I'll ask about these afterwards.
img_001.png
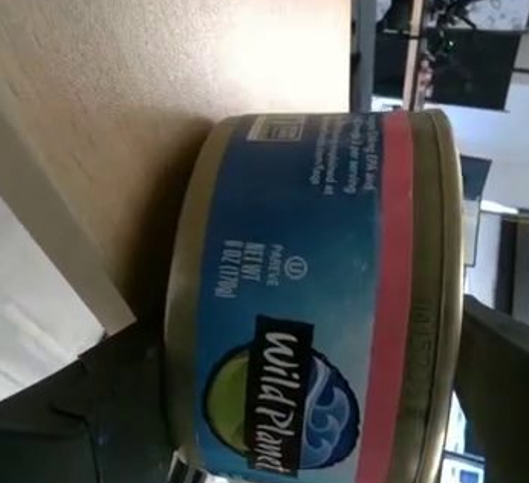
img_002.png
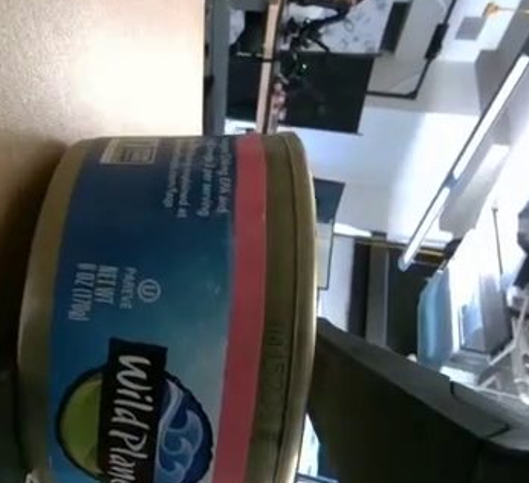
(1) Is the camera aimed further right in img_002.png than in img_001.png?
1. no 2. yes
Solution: 2
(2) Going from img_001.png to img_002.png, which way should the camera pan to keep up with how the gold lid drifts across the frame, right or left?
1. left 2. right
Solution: 1
